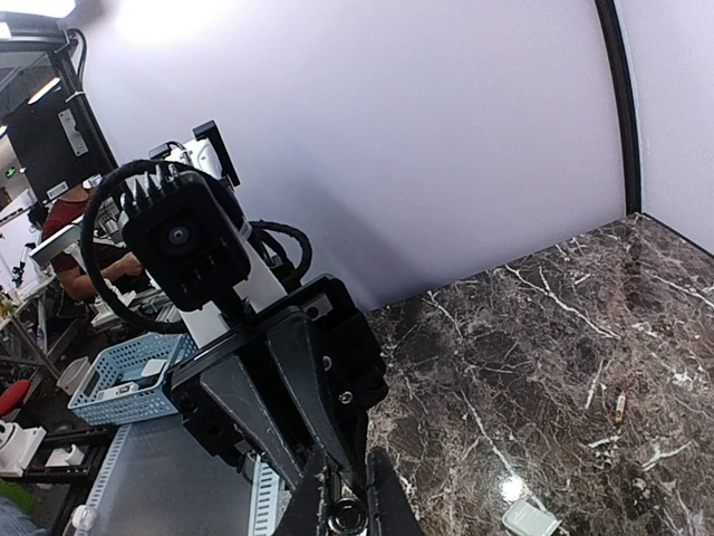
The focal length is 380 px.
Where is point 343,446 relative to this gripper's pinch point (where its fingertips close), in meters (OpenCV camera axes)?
(-0.002, 0.005, 0.020)

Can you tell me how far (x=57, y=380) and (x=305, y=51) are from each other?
3279 mm

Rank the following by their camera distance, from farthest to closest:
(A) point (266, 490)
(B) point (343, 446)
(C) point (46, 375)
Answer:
1. (C) point (46, 375)
2. (A) point (266, 490)
3. (B) point (343, 446)

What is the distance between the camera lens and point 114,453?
1.965 feet

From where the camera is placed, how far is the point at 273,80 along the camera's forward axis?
0.582 meters

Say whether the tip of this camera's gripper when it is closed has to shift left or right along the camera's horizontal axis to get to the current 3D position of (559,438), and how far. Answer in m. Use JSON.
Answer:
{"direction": "right", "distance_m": 0.249}

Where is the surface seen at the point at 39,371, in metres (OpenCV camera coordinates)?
(-2.546, 0.851, 2.384)

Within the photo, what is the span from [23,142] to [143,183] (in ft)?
2.660

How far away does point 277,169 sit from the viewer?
25.60 inches

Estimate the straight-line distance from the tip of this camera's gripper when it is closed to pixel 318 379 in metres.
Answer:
0.044

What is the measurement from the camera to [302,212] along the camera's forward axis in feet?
2.256

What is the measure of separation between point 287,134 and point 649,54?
0.705 m

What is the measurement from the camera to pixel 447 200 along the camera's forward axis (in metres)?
0.691

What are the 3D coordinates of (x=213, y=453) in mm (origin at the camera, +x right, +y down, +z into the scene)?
(-67, 93, 169)

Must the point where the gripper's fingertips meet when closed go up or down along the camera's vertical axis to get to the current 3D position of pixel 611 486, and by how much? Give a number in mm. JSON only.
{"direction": "down", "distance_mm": 177}

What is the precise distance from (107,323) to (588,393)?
138.0cm

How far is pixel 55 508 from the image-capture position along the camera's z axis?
0.496m

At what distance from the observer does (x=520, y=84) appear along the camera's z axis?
60.2 cm

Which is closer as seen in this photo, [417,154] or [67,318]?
[417,154]

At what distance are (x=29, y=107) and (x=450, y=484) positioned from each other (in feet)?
3.256

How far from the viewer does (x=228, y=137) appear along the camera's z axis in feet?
2.028

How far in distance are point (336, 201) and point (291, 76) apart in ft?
0.773

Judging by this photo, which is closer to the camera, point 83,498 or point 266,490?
point 266,490

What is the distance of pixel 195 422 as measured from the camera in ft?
0.527

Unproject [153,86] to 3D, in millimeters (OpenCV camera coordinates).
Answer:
(-343, -322, 567)

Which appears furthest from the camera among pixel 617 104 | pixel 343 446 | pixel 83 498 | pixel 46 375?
pixel 46 375

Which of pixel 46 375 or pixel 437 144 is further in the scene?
pixel 46 375
